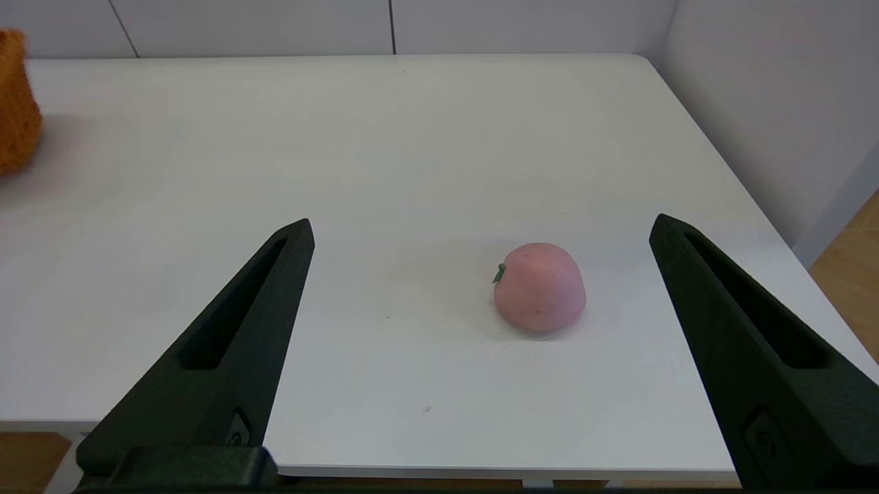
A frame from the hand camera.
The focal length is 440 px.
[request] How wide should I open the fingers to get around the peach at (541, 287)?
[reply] Roughly 57 millimeters.
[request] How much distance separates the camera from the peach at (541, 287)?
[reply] Roughly 269 millimeters.
